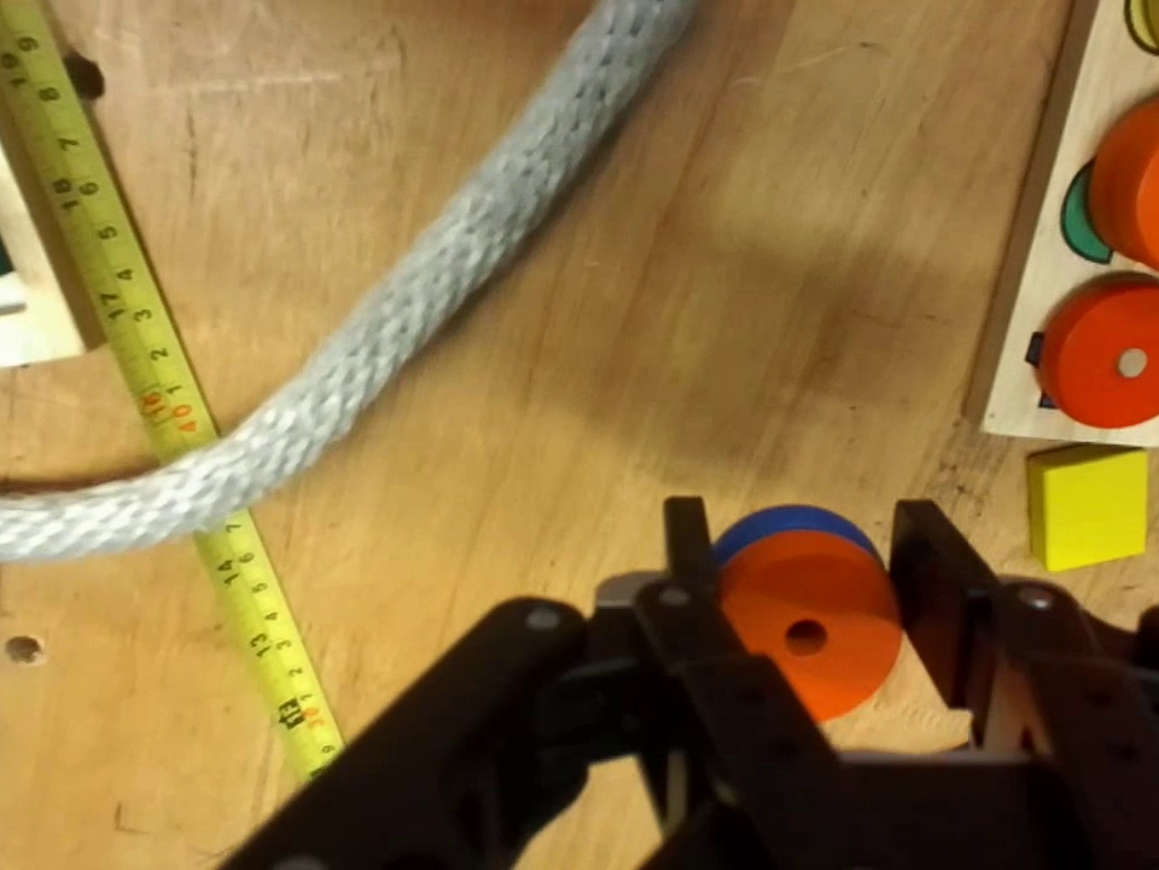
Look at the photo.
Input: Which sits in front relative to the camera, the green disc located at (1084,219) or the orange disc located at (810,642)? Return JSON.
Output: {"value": "orange disc"}
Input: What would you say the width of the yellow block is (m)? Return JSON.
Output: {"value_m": 0.031}
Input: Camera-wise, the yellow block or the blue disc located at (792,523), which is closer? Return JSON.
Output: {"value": "blue disc"}
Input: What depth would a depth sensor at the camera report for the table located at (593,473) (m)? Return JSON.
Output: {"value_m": 0.242}
